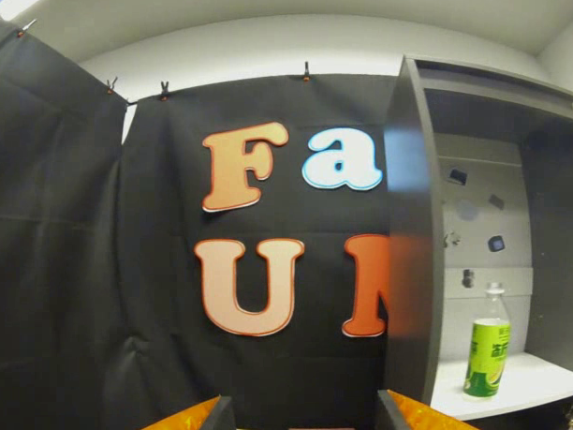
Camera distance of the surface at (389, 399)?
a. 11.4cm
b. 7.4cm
a.
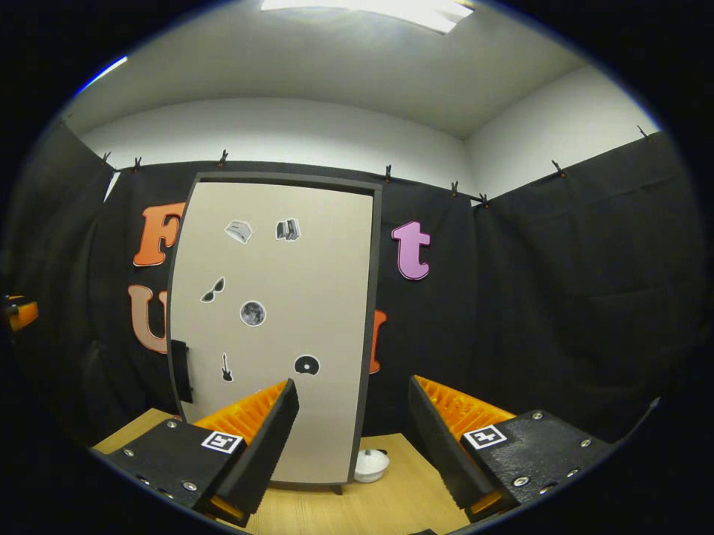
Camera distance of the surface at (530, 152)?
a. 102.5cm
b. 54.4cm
a.
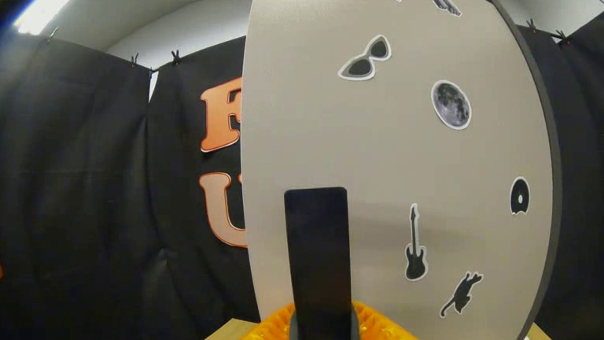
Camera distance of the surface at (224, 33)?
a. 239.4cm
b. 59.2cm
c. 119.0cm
c.
